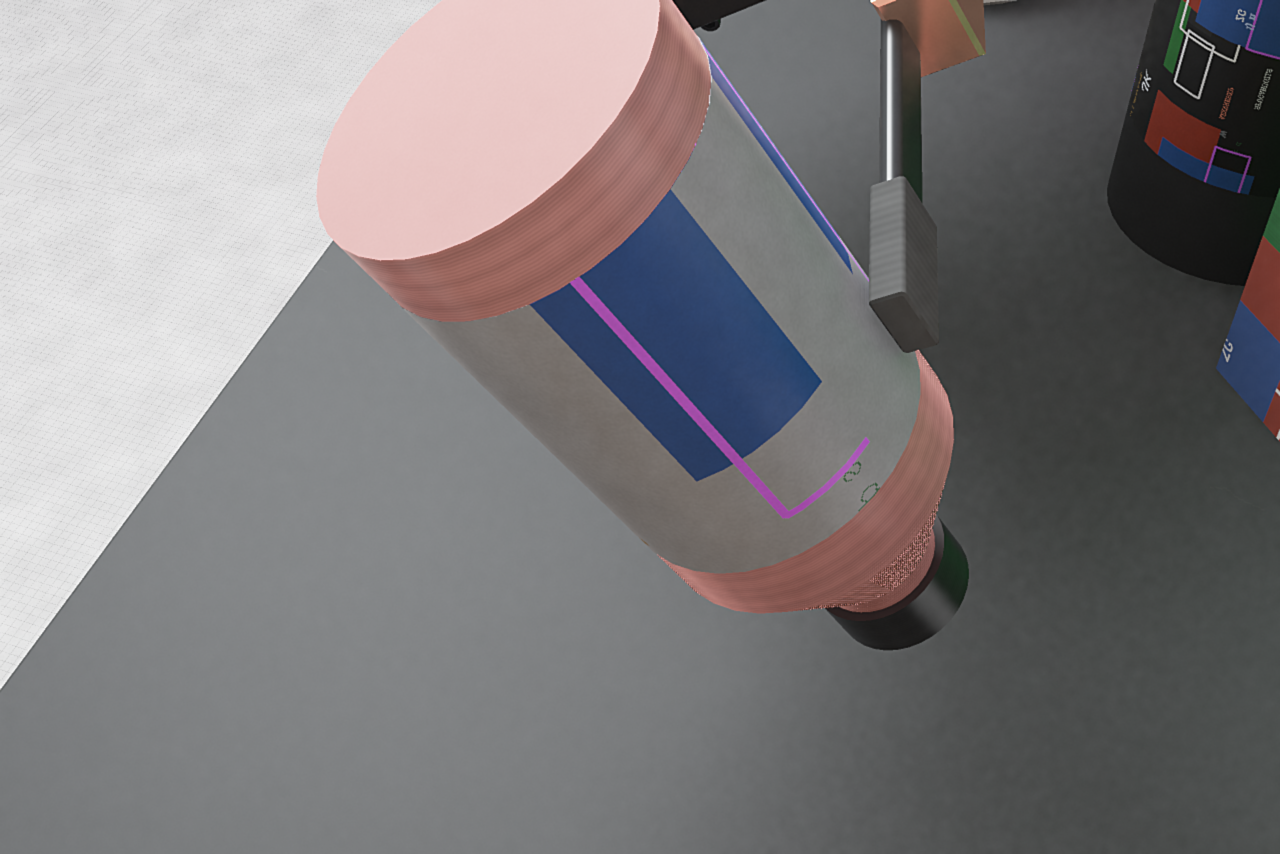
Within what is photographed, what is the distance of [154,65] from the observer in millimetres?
1977

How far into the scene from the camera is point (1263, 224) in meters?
0.579

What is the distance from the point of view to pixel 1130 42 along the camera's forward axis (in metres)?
0.703

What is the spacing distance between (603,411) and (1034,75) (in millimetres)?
476

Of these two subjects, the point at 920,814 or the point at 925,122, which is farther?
the point at 925,122

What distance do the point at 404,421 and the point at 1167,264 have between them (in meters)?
0.277

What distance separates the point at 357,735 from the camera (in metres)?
0.472

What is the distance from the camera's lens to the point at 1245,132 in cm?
55.6

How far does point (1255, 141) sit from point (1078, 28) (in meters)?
0.170

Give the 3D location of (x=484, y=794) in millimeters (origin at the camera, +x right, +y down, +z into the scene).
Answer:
(-42, 100, 459)

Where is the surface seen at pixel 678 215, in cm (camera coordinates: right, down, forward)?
(0.6, -3.0, 24.4)

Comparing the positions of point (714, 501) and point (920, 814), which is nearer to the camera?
point (714, 501)

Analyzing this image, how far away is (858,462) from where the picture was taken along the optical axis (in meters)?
0.286

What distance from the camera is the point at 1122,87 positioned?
681 millimetres

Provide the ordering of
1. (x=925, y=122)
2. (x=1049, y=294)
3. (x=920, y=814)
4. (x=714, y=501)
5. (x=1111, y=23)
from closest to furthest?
(x=714, y=501) < (x=920, y=814) < (x=1049, y=294) < (x=925, y=122) < (x=1111, y=23)

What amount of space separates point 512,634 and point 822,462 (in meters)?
0.232

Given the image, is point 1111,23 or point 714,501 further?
point 1111,23

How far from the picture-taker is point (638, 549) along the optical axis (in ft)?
1.697

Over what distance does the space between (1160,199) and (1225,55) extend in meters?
0.065

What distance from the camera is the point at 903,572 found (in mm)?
323

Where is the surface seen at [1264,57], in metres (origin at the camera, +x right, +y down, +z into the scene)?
(0.198, -0.117, 0.536)

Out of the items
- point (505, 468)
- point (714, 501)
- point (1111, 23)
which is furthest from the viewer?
point (1111, 23)

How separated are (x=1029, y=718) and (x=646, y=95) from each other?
0.294m
